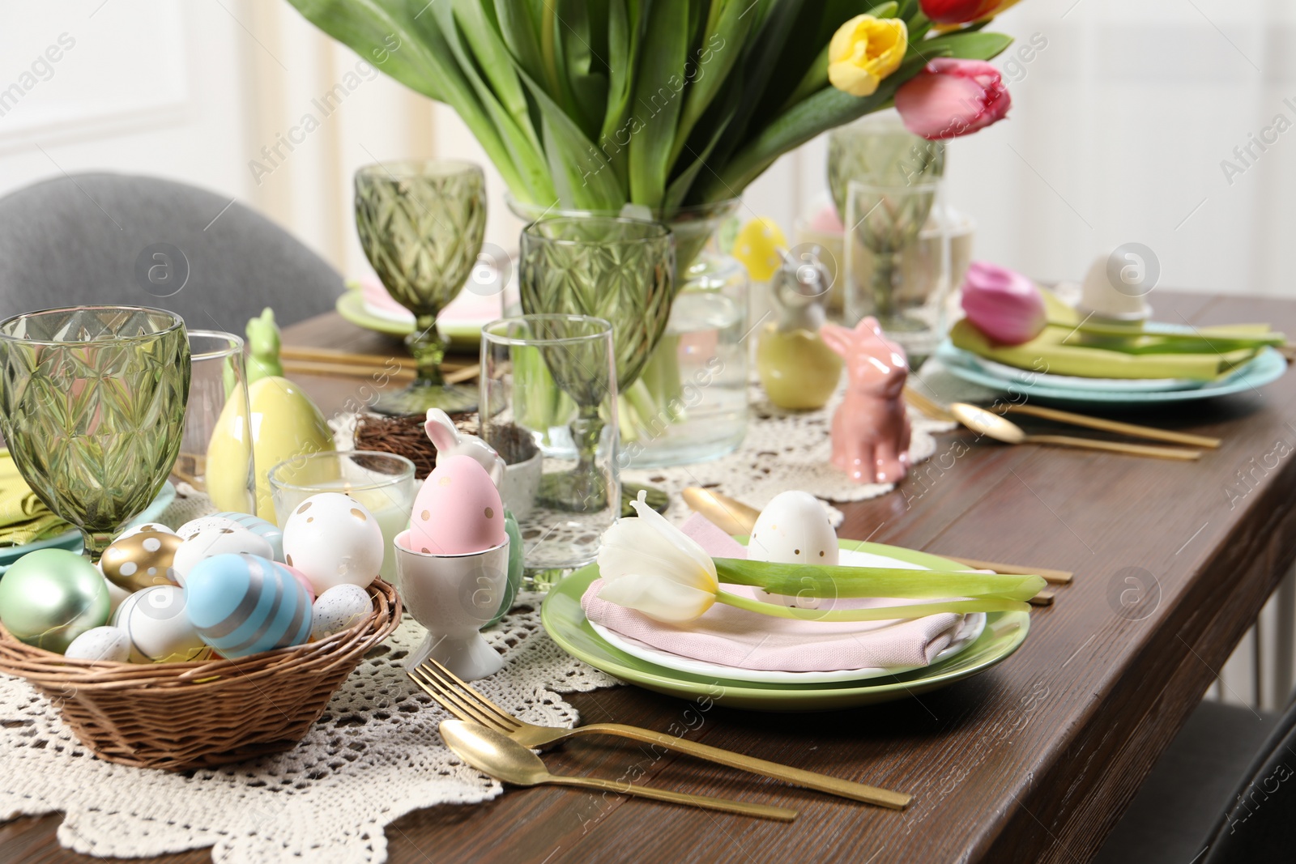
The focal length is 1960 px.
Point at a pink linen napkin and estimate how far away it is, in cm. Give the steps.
Location: (783, 636)
Edge pixels: (586, 615), (946, 644)
Span in the image = √((946 - 586)² + (644 - 615)²) = 361 px
Actual span ≈ 15.7 cm
Distance = focal length · actual span / span in the image = 1960 · 15.7 / 361 = 85.2 cm
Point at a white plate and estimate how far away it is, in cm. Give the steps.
Location: (796, 678)
Edge pixels: (594, 631), (982, 623)
Span in the image = √((982 - 594)² + (631 - 623)²) = 388 px
Actual span ≈ 16.9 cm
Distance = focal length · actual span / span in the image = 1960 · 16.9 / 388 = 85.4 cm
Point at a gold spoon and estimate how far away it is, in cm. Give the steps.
Location: (535, 772)
Edge pixels: (441, 736), (788, 822)
Span in the image = √((788 - 441)² + (822 - 736)²) = 357 px
Actual span ≈ 14.6 cm
Distance = focal length · actual span / span in the image = 1960 · 14.6 / 357 = 80.2 cm
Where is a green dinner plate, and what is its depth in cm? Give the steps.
Location: (778, 695)
Edge pixels: (552, 637), (1011, 653)
Span in the image = √((1011 - 552)² + (653 - 637)²) = 459 px
Actual span ≈ 19.7 cm
Distance = focal length · actual span / span in the image = 1960 · 19.7 / 459 = 84.1 cm
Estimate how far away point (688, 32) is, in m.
1.111
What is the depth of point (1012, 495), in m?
1.117
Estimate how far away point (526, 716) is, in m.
0.837
